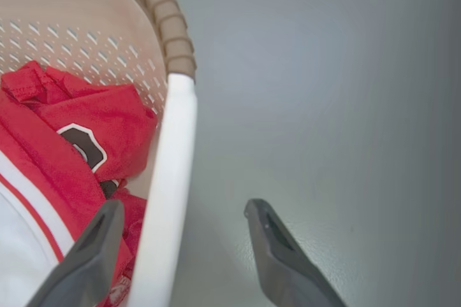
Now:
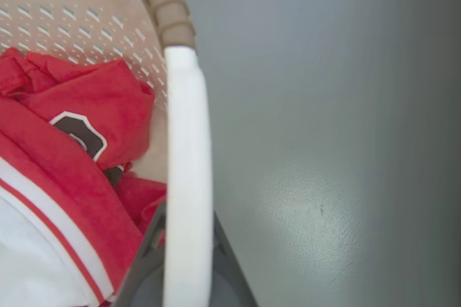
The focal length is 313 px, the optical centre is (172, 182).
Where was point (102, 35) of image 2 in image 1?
[117, 61]
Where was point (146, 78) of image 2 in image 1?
[151, 104]
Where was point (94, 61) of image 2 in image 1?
[106, 83]
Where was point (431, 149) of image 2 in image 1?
[403, 202]
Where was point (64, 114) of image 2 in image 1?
[72, 126]
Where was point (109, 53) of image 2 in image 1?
[122, 78]
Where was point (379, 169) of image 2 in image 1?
[354, 214]
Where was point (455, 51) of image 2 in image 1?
[428, 118]
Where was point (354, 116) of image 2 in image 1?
[335, 164]
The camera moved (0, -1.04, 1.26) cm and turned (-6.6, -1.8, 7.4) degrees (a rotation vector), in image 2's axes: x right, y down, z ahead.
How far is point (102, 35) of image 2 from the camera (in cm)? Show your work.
Same point in image 1: (117, 61)
Lens distortion: small
Corrected for the turn = (117, 61) rotated by (6.6, 1.8, -7.4) degrees = (106, 26)
Disparity in y = 26 − 35 = -9 px, too small to triangulate
Depth by eye ≈ 17.0 cm
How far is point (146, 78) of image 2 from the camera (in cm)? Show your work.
Same point in image 1: (151, 104)
Lens distortion: small
Corrected for the turn = (151, 104) rotated by (6.6, 1.8, -7.4) degrees = (148, 68)
Disparity in y = 68 − 78 = -10 px
Pixels from centre = 68 − 182 = -114 px
Depth = (focal length × move down − pixels from centre × move ahead) ÷ disparity = (313 × (-1.04) − (-114) × 1.26) ÷ (-10) = (-325.52 − (-143.64)) ÷ (-10) = -181.88 ÷ (-10) = 18.2 cm
